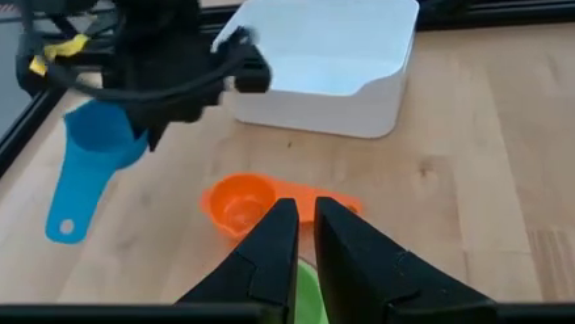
What's the depth to the point at 254,151? Roughly is fine. Tell me briefly.
Answer:
Close to 439 millimeters.
Depth of the point at 448,135 from the viewer? Roughly is fine. Answer in a sentence.
Answer:
It's 409 millimeters away.
What is the true 3D distance from the point at 477,198 to the point at 571,266? Roughly is fine. Tell me briefly.
Answer:
About 79 millimeters, straight-line.
i need the depth for the point at 477,198
Roughly is fine. Answer in a sentence.
Answer:
That's 359 millimeters.
How far away from the viewer does the point at 91,226 sit? Roughly is fine. Answer in a sentence.
Answer:
The point at 91,226 sits about 408 millimeters away.
The point at 133,245 and the point at 571,266: which is further from the camera? Tell me briefly.
Answer:
The point at 133,245, I'd say.
distance from the point at 448,135 to the point at 133,245? Roughly is fine. Tell me briefly.
Answer:
About 311 millimeters, straight-line.
